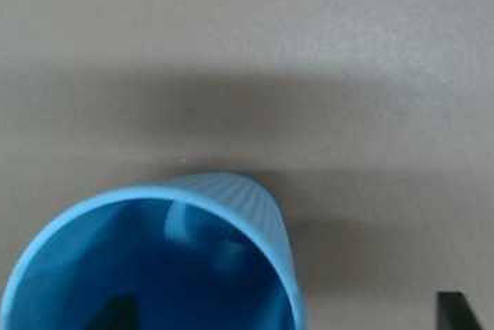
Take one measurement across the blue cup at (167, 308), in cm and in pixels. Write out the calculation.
True size ~ 8.2 cm
Edge pixels: (2, 308), (303, 308)
Size in the image = 303 - 2 = 301 px
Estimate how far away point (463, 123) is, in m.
0.249
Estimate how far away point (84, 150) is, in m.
0.249
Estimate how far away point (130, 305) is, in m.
0.145
